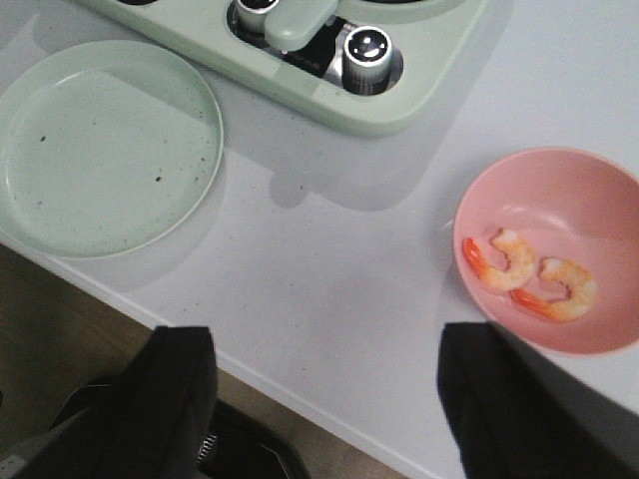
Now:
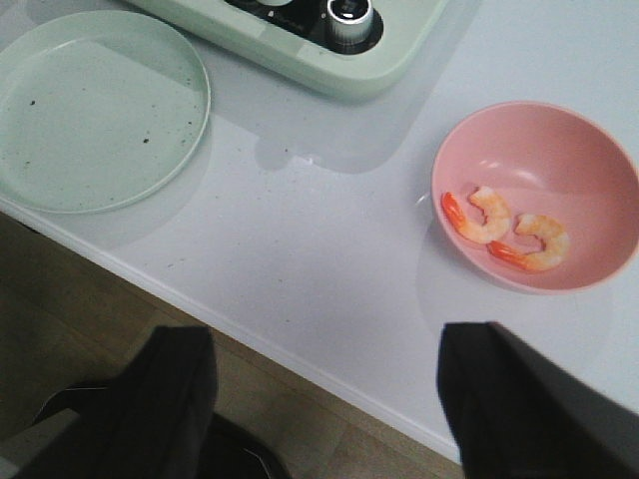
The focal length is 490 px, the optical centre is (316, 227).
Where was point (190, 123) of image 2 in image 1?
[203, 159]
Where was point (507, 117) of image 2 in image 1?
[533, 161]
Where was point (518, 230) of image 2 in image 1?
[543, 275]
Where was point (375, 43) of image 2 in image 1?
[395, 82]
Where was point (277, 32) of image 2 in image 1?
[291, 71]
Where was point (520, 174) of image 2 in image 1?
[545, 216]
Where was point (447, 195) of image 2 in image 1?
[469, 240]
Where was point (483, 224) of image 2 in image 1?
[506, 269]
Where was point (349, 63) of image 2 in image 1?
[367, 105]
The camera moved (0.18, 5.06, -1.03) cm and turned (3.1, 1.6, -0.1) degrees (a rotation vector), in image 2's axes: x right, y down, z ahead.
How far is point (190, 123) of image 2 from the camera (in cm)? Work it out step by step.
In image 1: (203, 159)
Lens distortion: small
With the camera's turn undone = (203, 159) rotated by (-3.1, -1.6, 0.1) degrees = (189, 185)
Parallax in y = 185 − 123 = 62 px
Pixels from centre = 185 − 227 = -42 px
Depth = (focal length × move down − pixels from centre × move ahead) / parallax = (490 × 5.06 − (-42) × (-1.03)) / 62 = (2479.4 − 43.26) / 62 = 2436.14 / 62 = 39.3 cm
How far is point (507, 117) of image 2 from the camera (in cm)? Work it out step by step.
In image 1: (533, 161)
Lens distortion: small
With the camera's turn undone = (533, 161) rotated by (-3.1, -1.6, 0.1) degrees = (516, 189)
Parallax in y = 189 − 117 = 72 px
Pixels from centre = 189 − 227 = -38 px
Depth = (focal length × move down − pixels from centre × move ahead) / parallax = (490 × 5.06 − (-38) × (-1.03)) / 72 = (2479.4 − 39.14) / 72 = 2440.26 / 72 = 33.9 cm
